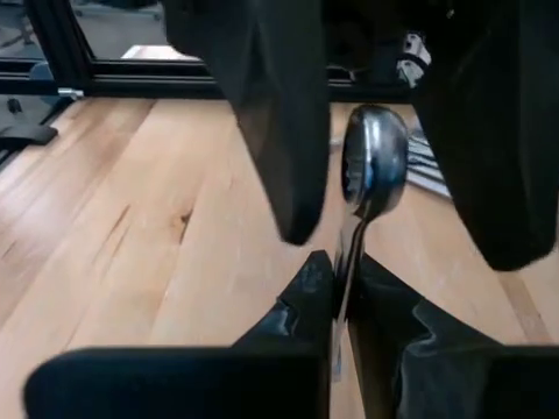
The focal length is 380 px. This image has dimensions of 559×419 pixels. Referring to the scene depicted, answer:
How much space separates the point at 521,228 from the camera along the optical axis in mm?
58

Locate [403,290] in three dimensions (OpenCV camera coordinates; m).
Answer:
(0.026, 0.017, 0.079)

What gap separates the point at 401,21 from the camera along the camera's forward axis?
11.4 centimetres

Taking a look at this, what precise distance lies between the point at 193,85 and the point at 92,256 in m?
0.249

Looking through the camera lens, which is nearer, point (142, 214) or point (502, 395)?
point (502, 395)

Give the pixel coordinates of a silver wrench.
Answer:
(373, 147)

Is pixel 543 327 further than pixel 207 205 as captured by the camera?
No

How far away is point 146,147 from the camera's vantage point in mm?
374

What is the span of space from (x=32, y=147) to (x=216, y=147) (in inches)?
7.00

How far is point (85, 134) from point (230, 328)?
0.280 metres

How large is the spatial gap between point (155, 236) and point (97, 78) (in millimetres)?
278

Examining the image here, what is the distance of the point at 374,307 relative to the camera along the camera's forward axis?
0.241 feet

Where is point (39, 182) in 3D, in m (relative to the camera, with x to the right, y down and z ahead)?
(-0.206, -0.023, 0.333)

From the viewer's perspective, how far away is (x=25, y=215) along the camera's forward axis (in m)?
0.301

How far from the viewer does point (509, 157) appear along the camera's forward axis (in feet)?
0.208

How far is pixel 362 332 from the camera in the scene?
3.22 inches

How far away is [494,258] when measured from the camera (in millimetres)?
63
